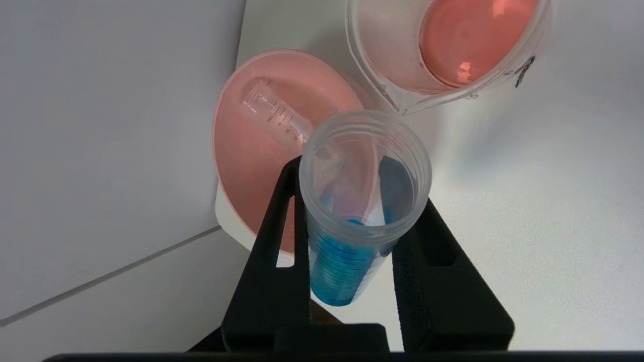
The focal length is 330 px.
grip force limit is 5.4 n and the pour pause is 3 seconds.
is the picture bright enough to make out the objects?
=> yes, it's well lit
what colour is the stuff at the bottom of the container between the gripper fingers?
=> it's bright blue.
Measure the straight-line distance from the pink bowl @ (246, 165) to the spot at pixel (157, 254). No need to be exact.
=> Approx. 180 mm.
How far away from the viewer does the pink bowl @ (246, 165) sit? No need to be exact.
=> Approx. 290 mm.
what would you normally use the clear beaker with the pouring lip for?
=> it's normally used for holding, measuring and pouring liquids.
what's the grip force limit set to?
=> 5.4 n
